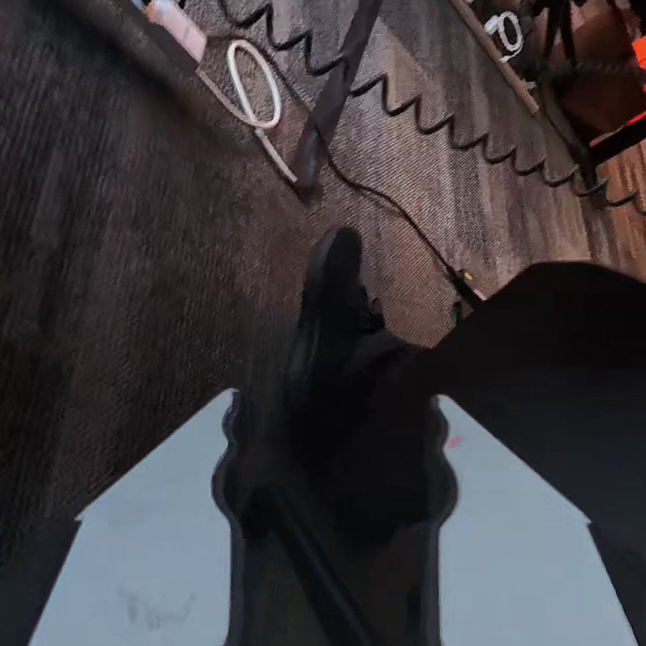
Estimate how far the point at (130, 598) lies from the point at (233, 570) in the physical scene. (in cm)

Approx. 1.4cm.

Estimate how far the point at (590, 551) lies from the point at (74, 172) in the physical scene. (in cm)

Approx. 76.2cm.

Estimate how far the point at (80, 553) lies from the point at (295, 460) in the physical scene. (in cm)

Approx. 73.2cm.

Estimate the camera's range to the point at (130, 598). (in cm)

Approx. 7.4cm.

For this image, determine the depth of the point at (295, 460). (in cm)

Approx. 79.4cm.

